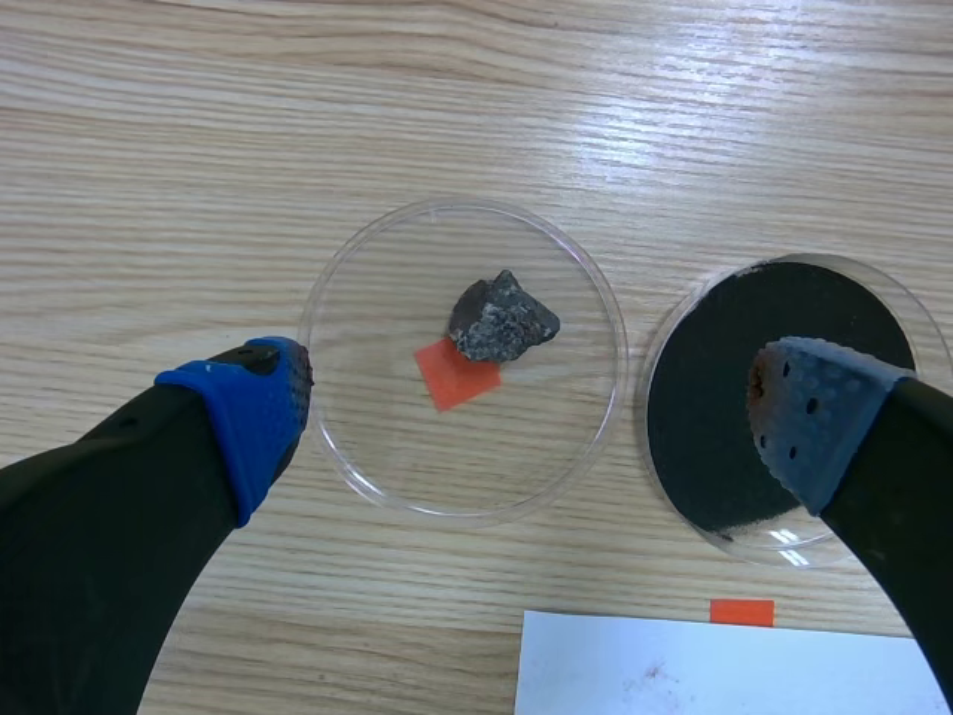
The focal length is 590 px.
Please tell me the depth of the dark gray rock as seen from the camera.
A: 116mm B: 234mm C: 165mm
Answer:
C
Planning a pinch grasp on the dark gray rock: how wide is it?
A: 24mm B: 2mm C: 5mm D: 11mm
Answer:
A
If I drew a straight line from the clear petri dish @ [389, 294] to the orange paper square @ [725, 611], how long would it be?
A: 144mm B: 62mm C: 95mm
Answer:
A
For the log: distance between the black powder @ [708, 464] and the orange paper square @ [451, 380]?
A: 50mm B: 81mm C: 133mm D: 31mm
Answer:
B
